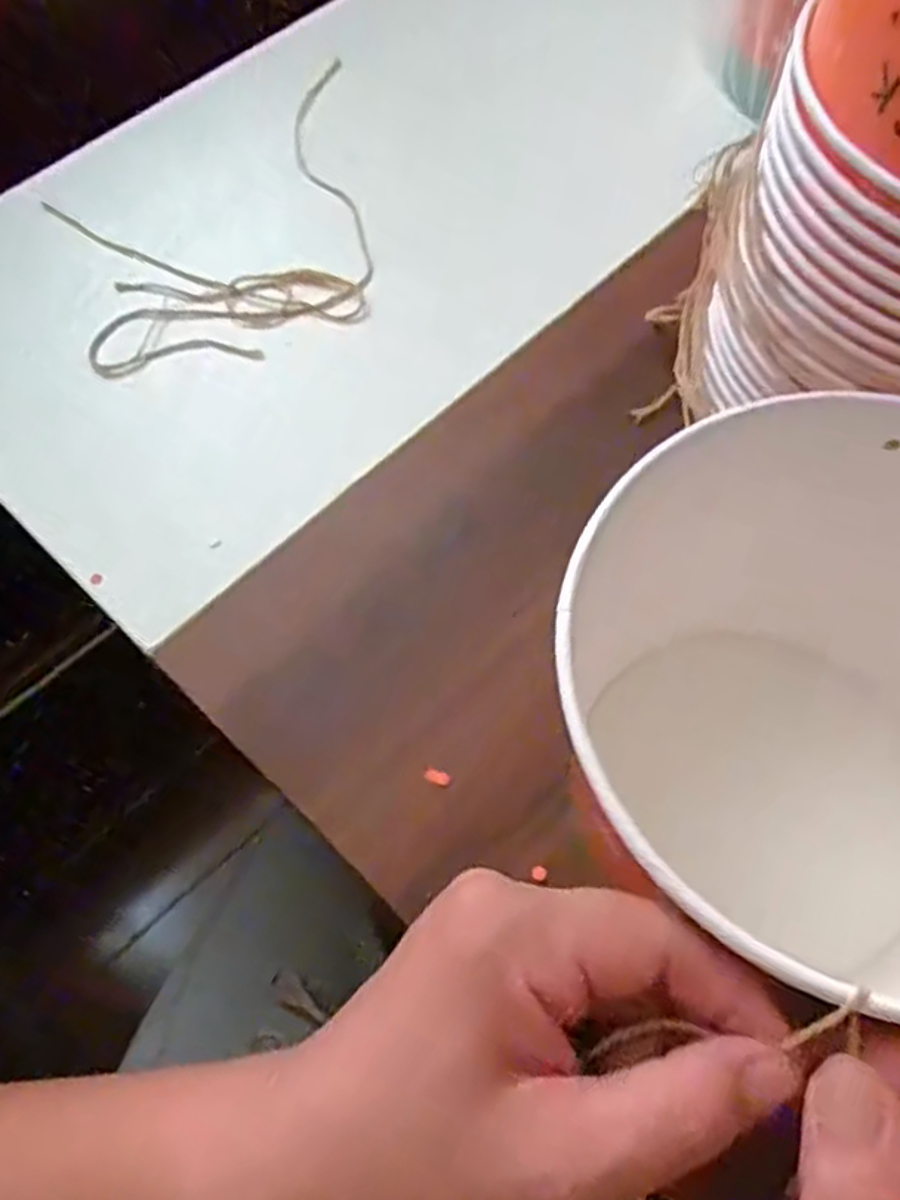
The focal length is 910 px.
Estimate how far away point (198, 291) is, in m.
0.487
